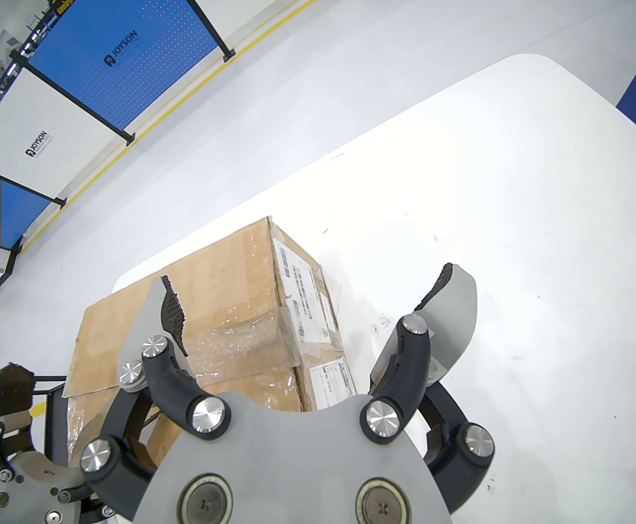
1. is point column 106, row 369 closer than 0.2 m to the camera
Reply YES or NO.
NO
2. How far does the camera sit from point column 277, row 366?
That's 0.18 m.
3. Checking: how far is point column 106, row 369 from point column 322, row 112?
Best guess: 1.59 m.
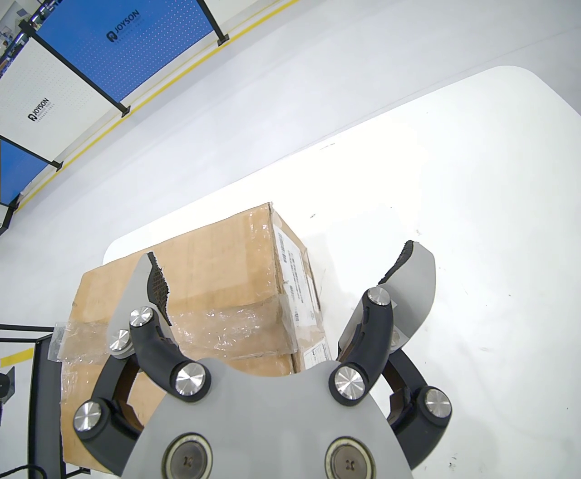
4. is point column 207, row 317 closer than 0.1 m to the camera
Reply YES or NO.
NO
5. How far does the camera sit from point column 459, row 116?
That's 0.33 m.
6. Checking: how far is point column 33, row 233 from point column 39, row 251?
Best guess: 0.45 m.
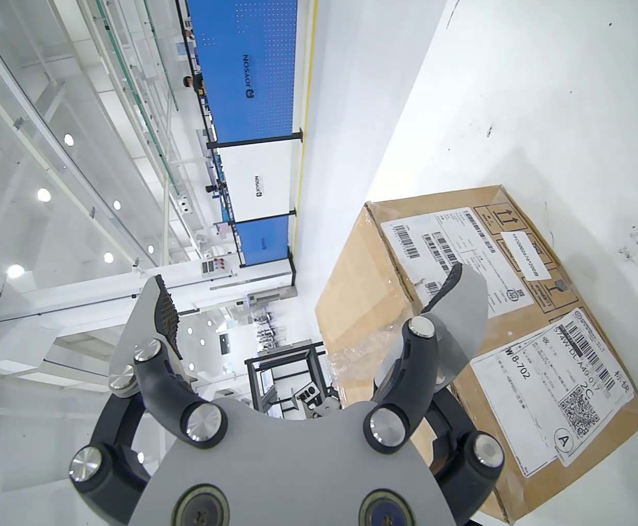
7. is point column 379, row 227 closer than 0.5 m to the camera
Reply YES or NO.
YES
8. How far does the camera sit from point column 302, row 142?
That's 3.15 m.
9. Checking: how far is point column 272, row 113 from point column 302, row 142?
Best guess: 0.55 m.
